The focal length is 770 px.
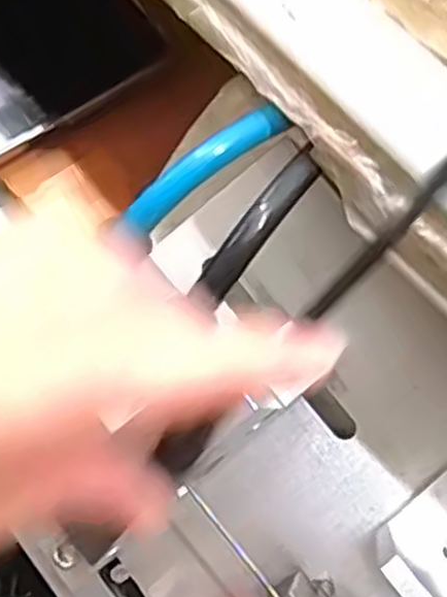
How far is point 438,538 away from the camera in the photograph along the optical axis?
0.234 metres

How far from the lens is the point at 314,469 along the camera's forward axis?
25.0 centimetres

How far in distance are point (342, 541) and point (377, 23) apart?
0.512 ft

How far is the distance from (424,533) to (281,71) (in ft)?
0.472

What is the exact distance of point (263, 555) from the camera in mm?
249

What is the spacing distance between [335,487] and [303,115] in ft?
0.397

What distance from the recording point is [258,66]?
0.648 ft

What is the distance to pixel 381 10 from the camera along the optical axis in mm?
191

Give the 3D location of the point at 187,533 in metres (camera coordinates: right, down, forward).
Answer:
(-0.011, 0.076, 0.251)

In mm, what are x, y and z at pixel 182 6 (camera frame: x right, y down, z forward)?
(-10, -77, 207)

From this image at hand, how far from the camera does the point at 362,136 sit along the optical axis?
0.616ft

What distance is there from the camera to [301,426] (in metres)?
0.252

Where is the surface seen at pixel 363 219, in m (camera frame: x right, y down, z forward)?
(0.035, -0.020, 0.192)

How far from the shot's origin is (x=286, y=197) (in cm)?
19.3

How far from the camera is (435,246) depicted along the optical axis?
178 millimetres

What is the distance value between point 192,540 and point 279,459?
0.039 meters
